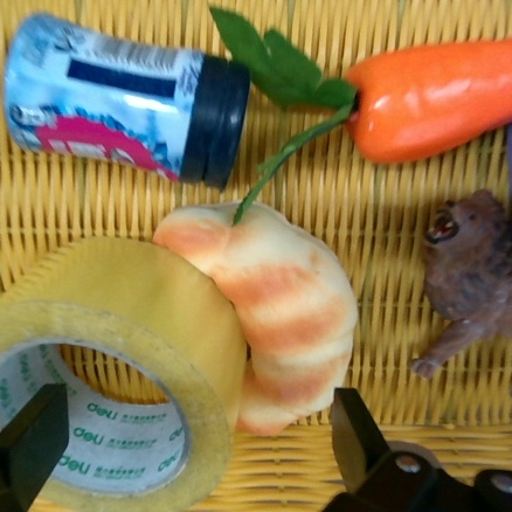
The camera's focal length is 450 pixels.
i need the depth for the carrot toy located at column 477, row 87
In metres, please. 0.162
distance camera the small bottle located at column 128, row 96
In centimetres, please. 14.7
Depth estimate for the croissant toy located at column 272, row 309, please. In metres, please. 0.177
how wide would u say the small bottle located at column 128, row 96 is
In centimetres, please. 4.1
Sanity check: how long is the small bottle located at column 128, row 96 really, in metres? 0.078
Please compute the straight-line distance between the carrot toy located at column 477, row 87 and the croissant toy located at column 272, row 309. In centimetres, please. 11.1
